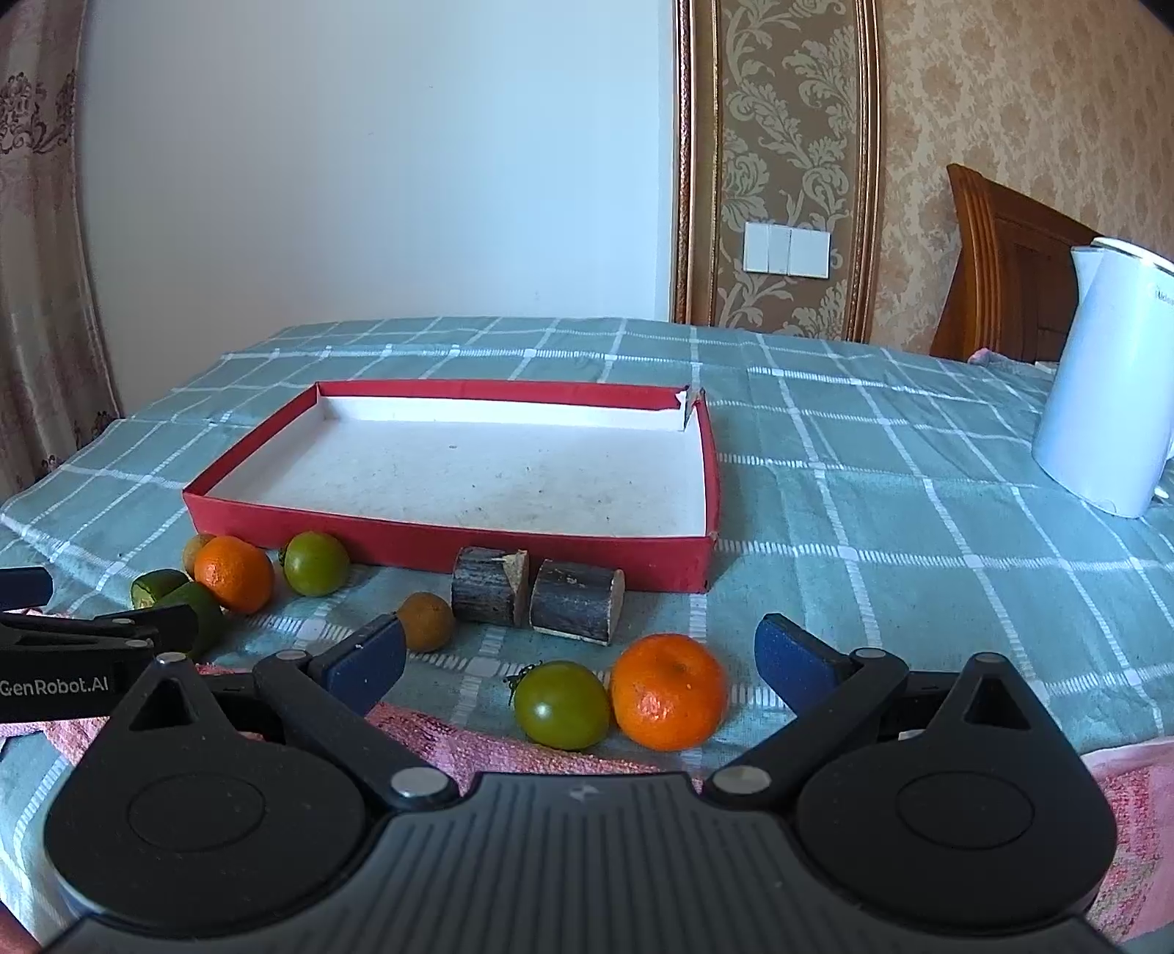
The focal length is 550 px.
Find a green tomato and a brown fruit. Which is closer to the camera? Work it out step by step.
Green tomato: at (560, 704), depth ≈ 17.4 cm
Brown fruit: at (425, 621), depth ≈ 21.9 cm
Compare the depths: 17.4 < 21.9
Closer: green tomato
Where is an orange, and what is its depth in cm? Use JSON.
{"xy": [670, 690], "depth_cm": 17.4}
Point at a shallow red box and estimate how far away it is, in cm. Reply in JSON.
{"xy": [447, 541], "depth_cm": 25.3}
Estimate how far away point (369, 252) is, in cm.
87.0
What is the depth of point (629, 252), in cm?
91.9
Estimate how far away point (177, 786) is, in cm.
4.4
